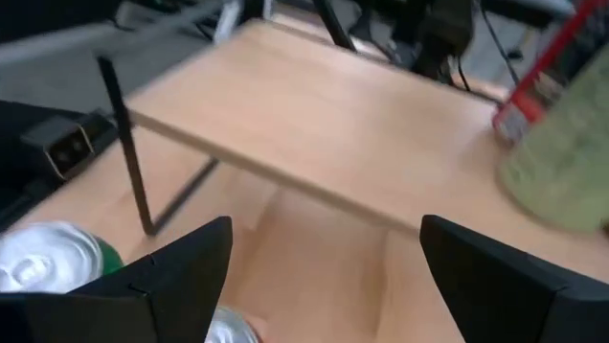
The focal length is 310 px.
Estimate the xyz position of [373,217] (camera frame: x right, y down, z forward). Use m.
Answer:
(0.041, 0.027, 0.183)

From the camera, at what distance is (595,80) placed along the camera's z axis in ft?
0.51

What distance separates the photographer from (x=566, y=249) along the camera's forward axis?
0.19 meters

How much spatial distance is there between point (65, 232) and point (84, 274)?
0.03m

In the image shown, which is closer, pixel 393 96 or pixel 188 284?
pixel 188 284

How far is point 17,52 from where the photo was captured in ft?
5.56

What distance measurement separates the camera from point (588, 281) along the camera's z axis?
61 mm

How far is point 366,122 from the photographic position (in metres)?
0.24

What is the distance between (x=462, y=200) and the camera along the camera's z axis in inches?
7.94

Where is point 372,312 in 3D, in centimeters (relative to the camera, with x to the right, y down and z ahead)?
(6.3, 13.0, 28.4)

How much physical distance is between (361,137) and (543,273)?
6.62 inches

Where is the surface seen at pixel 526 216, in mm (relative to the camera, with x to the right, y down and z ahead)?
(146, 29, 203)

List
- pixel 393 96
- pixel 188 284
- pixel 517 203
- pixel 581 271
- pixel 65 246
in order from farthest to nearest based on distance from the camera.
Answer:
1. pixel 393 96
2. pixel 517 203
3. pixel 581 271
4. pixel 65 246
5. pixel 188 284

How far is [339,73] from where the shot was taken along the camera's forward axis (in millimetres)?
286

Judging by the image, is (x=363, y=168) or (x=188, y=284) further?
(x=363, y=168)

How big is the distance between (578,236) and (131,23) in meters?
2.68

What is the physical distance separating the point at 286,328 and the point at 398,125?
0.631ft

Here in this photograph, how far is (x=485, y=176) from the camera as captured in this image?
0.22m

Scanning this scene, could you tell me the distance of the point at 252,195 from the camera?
0.35 m

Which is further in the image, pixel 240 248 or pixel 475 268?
pixel 240 248

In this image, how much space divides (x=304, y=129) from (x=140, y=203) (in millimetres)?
154

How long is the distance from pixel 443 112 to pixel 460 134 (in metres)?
0.03

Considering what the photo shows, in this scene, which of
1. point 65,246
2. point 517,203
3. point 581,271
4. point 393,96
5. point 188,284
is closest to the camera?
point 188,284
